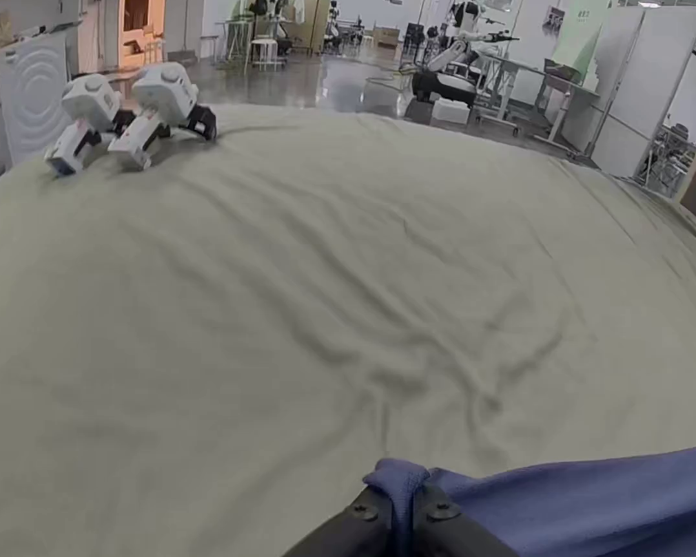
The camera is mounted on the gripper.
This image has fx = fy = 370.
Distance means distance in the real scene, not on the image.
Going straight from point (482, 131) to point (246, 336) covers 3.462 m.
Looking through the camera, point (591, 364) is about 0.307 m away.
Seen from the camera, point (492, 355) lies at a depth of 0.306 m.
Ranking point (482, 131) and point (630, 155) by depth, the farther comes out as point (482, 131).
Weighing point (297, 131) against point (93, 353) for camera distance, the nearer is point (93, 353).
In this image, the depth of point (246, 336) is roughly 0.301 m.
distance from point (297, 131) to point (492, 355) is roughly 0.652 m
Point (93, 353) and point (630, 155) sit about 3.333 m from each other.
